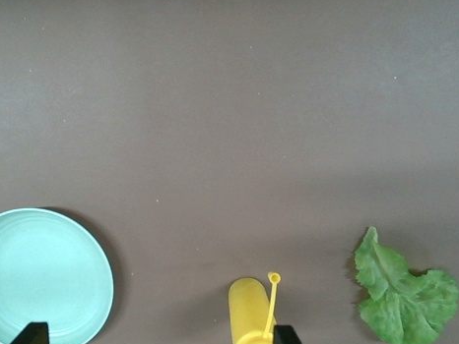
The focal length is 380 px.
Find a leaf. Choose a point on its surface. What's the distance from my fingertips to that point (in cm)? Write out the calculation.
Where the fingertips would meet: pixel (164, 333), depth ≈ 16.4 cm
Leaf: pixel (407, 309), depth ≈ 47.0 cm
Forward = object depth − fingertip depth = 47.0 − 16.4 = 30.6 cm
Right of the fingertips ≈ 28.2 cm
Down from the fingertips ≈ 8.2 cm
Total distance = √(forward² + right² + down²) = √(30.6² + 28.2² + 8.2²) = 42.4 cm
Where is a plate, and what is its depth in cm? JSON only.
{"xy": [32, 266], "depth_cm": 49.3}
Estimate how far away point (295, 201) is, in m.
0.467
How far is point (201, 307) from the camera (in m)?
0.497
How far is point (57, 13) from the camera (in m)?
0.445
